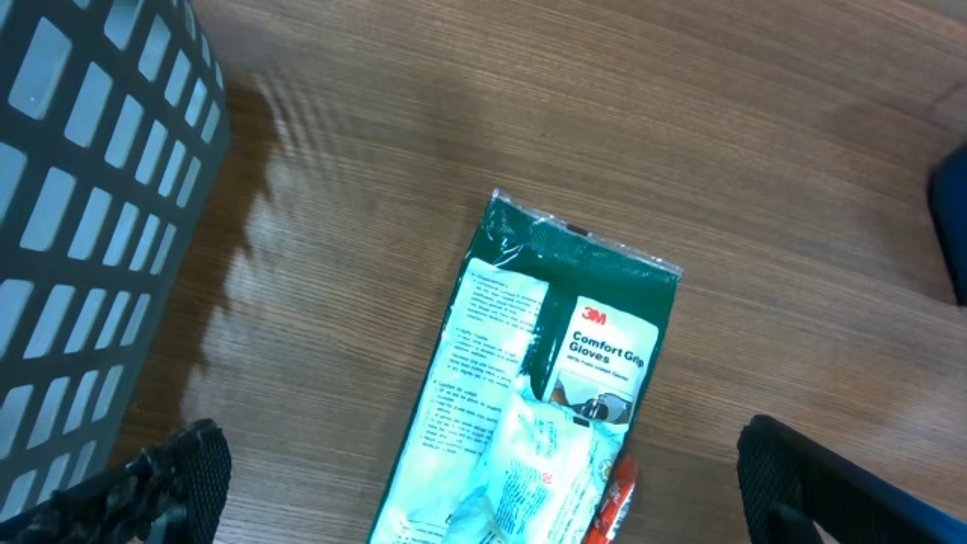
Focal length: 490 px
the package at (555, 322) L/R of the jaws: right
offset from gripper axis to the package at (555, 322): right: 2 inches, down: 3 inches
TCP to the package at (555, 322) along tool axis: 7 inches
